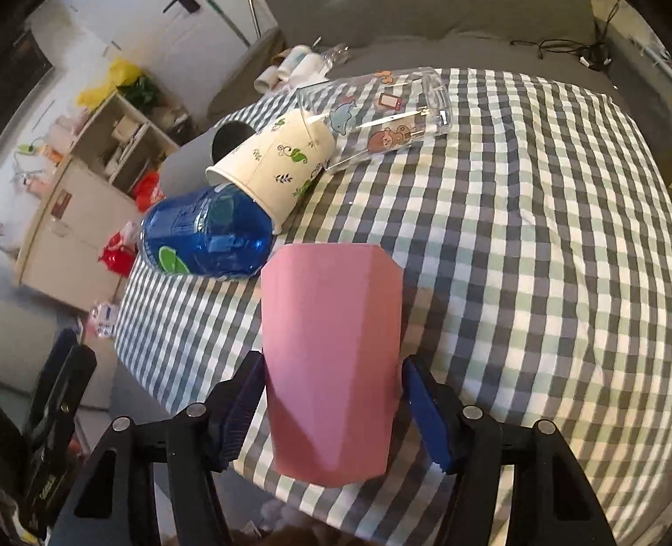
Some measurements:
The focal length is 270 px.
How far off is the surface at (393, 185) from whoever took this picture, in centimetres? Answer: 18.3 centimetres
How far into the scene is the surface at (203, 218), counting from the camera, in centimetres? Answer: 14.8 centimetres
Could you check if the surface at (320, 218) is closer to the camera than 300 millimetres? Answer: yes
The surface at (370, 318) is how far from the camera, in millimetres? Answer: 100 millimetres
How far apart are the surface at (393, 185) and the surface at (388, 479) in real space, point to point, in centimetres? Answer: 18.5 centimetres
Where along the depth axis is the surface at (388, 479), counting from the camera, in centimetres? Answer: 11.2 centimetres
